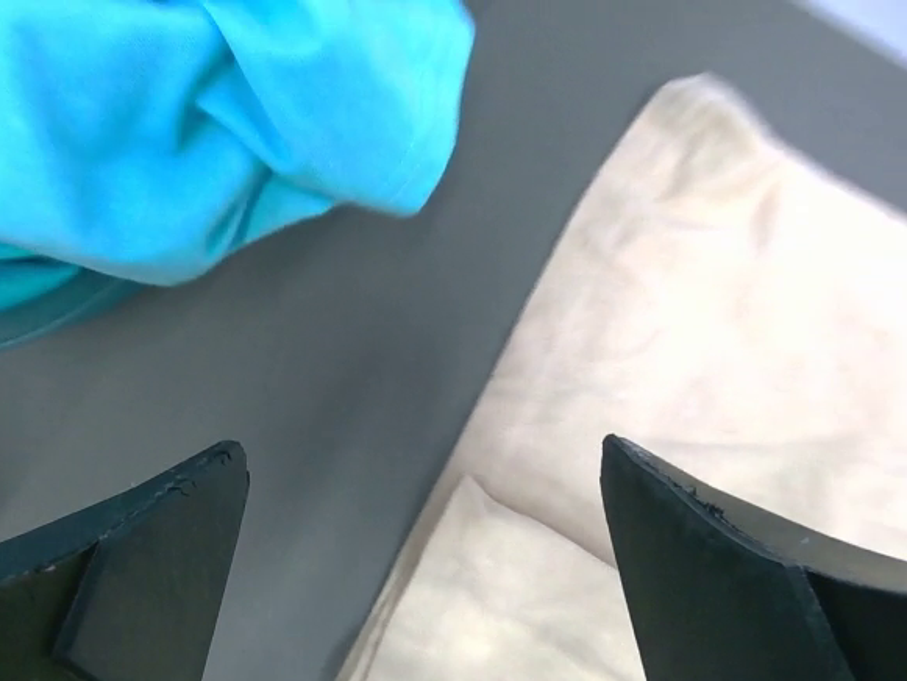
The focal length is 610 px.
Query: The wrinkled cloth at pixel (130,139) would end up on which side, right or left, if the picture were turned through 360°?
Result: Left.
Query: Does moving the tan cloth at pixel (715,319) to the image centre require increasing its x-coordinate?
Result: No.
